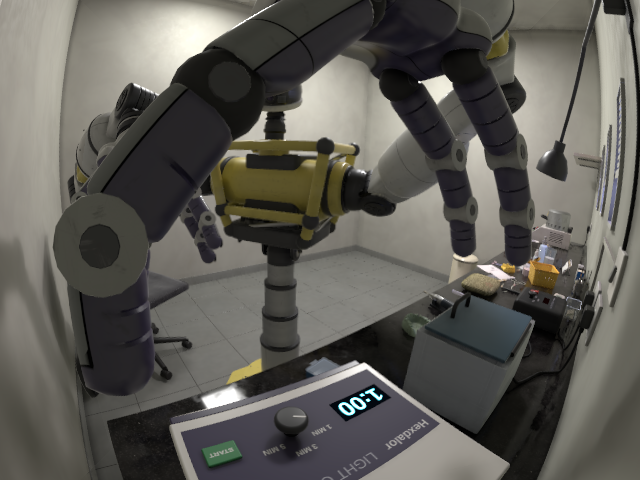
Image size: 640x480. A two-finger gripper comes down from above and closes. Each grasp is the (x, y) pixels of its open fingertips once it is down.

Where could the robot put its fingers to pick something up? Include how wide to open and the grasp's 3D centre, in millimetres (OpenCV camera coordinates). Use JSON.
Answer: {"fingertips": [[260, 427], [322, 429]], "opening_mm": 47, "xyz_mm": [-22, 143, 202]}

